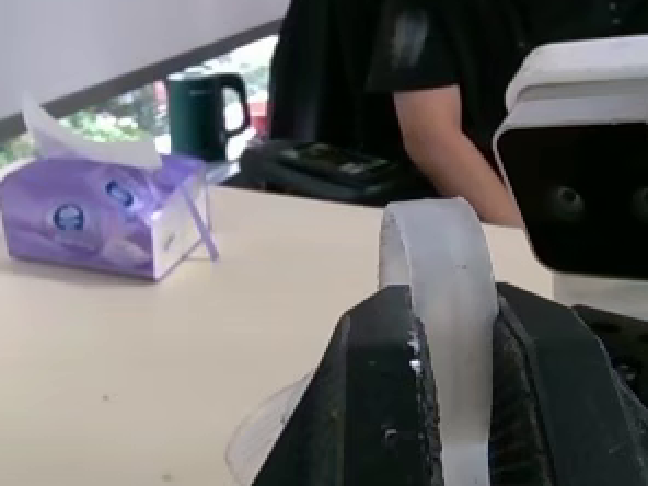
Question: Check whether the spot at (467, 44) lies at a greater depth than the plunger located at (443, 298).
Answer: Yep.

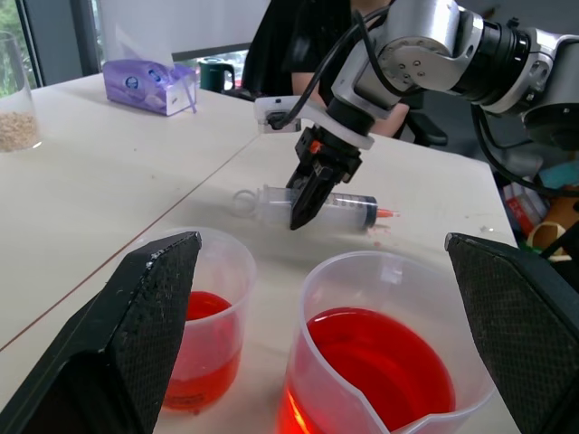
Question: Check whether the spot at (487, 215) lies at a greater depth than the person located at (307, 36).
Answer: Nope.

